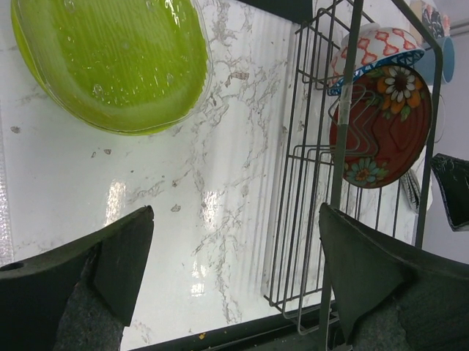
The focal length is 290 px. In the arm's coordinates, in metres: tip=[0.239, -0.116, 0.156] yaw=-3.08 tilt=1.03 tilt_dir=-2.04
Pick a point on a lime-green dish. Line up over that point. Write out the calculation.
Lime-green dish: pixel (124, 63)
Where the gripper would land: (133, 192)
Gap right in the picture ≈ -0.009 m
Gap up in the picture ≈ 0.111 m
Picture right, in the arm's axes = (cos(yaw), sin(yaw)) = (cos(-3.08), sin(-3.08)) = (-0.998, -0.062)
Picture up, in the arm's axes = (-sin(yaw), cos(yaw)) = (0.062, -0.998)
Move = gap right × picture right + gap up × picture up = -0.009 × (-0.998, -0.062) + 0.111 × (0.062, -0.998) = (0.016, -0.110) m
Goal = tip + move = (0.239, -0.116) + (0.016, -0.110) = (0.255, -0.226) m
Distance to move = √(0.016² + (-0.110)²) = 0.111 m
Lined up already (within 0.02 m)? 0.111 ≥ 0.02, so no
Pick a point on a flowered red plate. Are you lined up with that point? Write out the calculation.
Flowered red plate: pixel (390, 122)
Where the gripper would land: (133, 192)
Gap right in the picture ≈ 0.283 m
Gap up in the picture ≈ 0.075 m
Picture right, in the arm's axes = (cos(yaw), sin(yaw)) = (cos(-3.08), sin(-3.08)) = (-0.998, -0.062)
Picture up, in the arm's axes = (-sin(yaw), cos(yaw)) = (0.062, -0.998)
Move = gap right × picture right + gap up × picture up = 0.283 × (-0.998, -0.062) + 0.075 × (0.062, -0.998) = (-0.278, -0.092) m
Goal = tip + move = (0.239, -0.116) + (-0.278, -0.092) = (-0.039, -0.208) m
Distance to move = √((-0.278)² + (-0.092)²) = 0.293 m
Lined up (within 0.02 m)? 0.293 ≥ 0.02, so no
